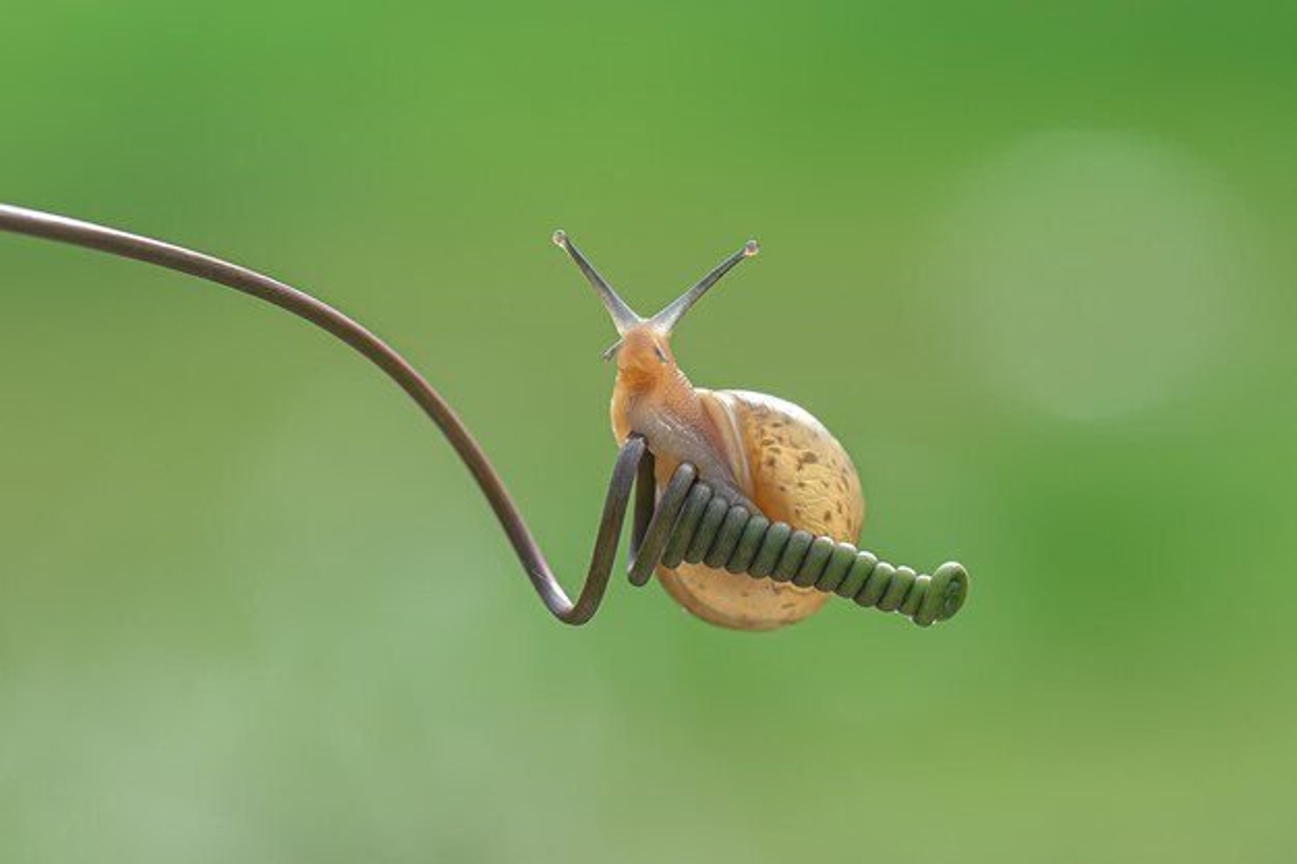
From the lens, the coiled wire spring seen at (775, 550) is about 6.5 inches away.
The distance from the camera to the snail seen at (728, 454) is 6.9 inches.
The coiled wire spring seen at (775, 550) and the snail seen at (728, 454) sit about 0.5 inches from each other.
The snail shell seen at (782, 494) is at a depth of 6.9 inches.
